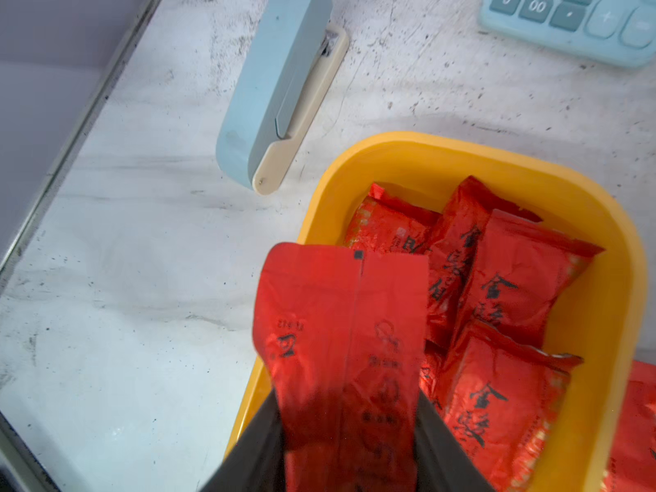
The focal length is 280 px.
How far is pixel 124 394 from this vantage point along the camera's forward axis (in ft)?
0.864

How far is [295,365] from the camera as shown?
78 mm

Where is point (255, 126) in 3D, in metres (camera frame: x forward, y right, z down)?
(0.197, -0.051, -0.079)

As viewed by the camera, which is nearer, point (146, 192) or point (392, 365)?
point (392, 365)

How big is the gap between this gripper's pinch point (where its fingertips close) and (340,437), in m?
0.024

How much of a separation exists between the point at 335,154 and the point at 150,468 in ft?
0.966

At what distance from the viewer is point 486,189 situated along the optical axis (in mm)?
160

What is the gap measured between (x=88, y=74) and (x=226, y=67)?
23.2 centimetres

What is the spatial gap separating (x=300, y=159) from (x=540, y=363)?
0.212 meters

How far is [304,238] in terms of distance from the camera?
0.160 m

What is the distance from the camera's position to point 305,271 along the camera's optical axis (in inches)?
3.49

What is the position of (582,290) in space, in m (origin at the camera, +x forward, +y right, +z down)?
(0.143, 0.139, 0.023)

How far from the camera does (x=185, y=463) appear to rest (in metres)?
0.238

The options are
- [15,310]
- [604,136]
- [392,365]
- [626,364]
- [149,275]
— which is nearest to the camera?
[392,365]

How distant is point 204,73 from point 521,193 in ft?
0.994

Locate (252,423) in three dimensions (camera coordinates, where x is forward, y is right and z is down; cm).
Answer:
(7.6, -2.0, 4.4)

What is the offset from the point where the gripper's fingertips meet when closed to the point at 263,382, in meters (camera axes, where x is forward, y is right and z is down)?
(0.065, -0.042, 0.023)

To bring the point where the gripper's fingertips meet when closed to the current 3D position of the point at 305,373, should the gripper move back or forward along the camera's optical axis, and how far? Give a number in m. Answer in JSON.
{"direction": "back", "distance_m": 0.019}

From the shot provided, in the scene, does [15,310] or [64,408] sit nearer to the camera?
[64,408]

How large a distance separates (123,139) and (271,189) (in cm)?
19.5

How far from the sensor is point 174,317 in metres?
0.258

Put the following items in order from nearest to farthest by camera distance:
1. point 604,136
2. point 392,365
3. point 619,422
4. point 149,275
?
1. point 392,365
2. point 619,422
3. point 604,136
4. point 149,275

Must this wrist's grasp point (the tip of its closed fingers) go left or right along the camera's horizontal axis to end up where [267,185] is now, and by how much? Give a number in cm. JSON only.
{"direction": "left", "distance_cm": 5.5}

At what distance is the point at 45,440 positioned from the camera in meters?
0.282

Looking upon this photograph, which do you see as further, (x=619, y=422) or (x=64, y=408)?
(x=64, y=408)

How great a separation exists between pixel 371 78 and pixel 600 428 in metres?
0.253

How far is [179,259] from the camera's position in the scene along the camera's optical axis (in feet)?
0.868
